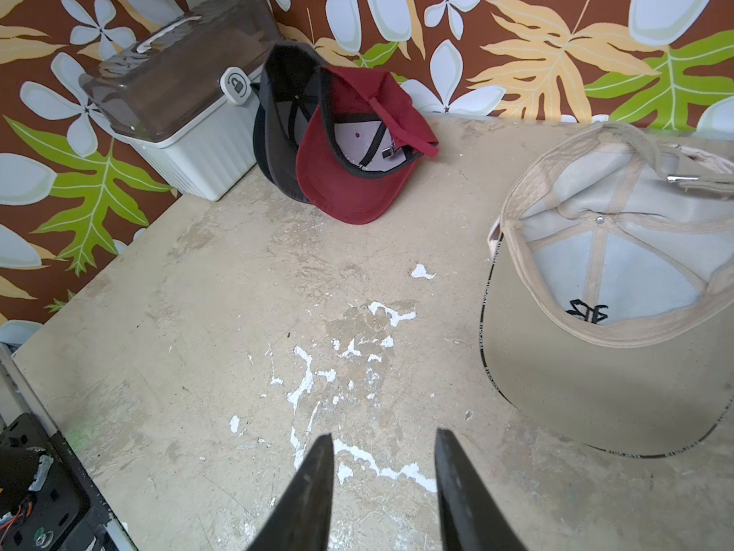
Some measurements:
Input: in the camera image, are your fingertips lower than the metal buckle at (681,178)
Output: yes
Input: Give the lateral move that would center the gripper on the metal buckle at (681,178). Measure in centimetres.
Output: right by 26.5 centimetres
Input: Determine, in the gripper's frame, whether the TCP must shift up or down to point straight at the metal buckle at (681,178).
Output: up
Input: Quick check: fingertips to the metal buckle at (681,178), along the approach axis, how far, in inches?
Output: 8.7 inches
